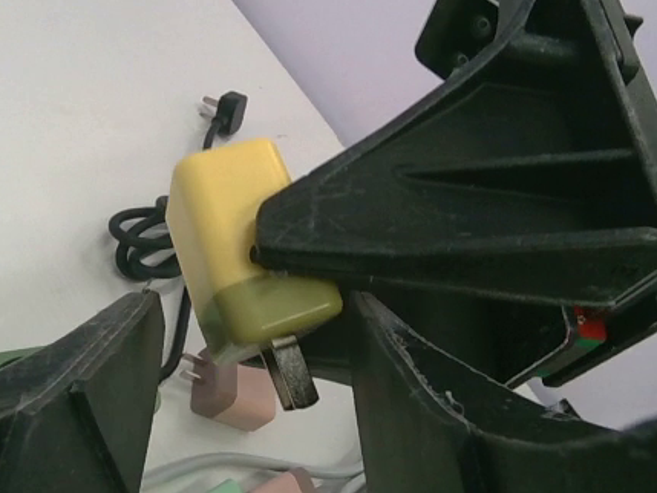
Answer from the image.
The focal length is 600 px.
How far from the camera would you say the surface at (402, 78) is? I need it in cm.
72.2 centimeters.
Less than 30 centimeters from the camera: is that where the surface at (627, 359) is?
No.
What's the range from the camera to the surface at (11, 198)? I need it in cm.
33.5 centimeters.
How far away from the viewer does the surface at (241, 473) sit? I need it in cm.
34.0 centimeters.
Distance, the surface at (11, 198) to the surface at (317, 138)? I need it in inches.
16.0 inches.
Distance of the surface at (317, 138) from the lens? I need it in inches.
27.2 inches.
